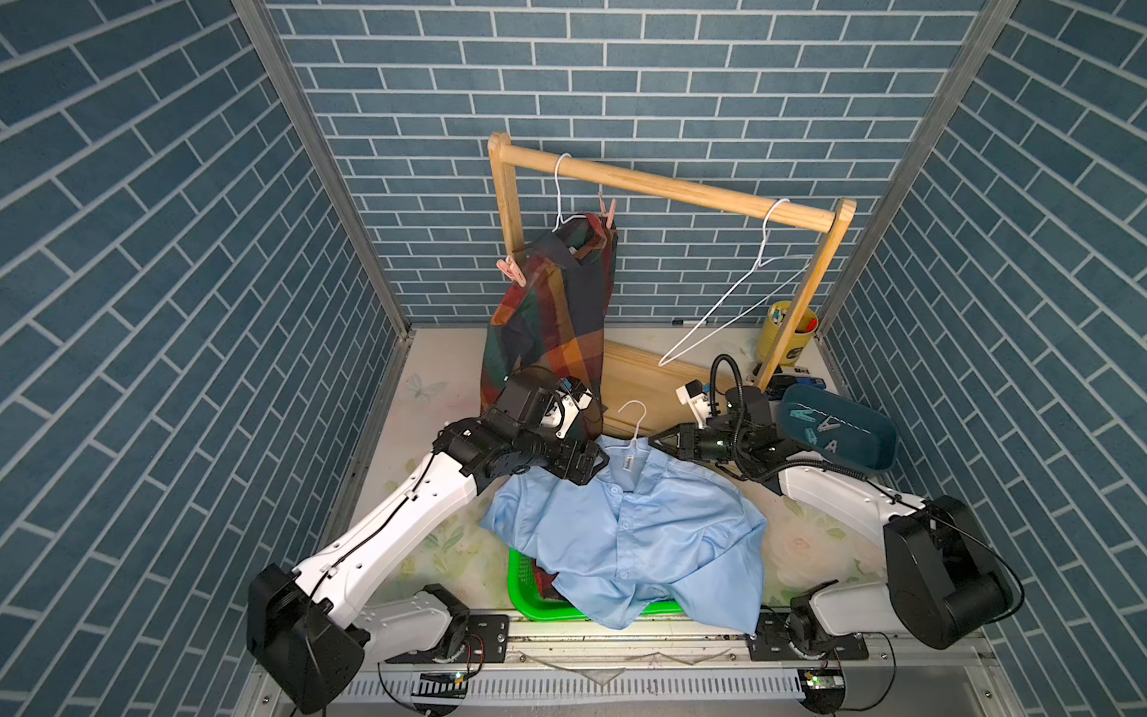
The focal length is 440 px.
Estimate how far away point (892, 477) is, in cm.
99.3
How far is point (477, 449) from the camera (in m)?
0.522
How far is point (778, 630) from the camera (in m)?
0.755
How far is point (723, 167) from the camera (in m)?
0.923
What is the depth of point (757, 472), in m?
0.656
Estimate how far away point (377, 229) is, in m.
1.033
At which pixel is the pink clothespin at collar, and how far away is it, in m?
(610, 214), 0.880 m
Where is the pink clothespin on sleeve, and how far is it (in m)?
(509, 269), 0.664 m
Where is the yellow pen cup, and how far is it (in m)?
(779, 315), 1.083 m
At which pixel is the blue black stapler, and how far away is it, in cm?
(775, 391), 106.7 cm
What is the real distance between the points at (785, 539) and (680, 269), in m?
0.661
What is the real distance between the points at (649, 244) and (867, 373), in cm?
62.2
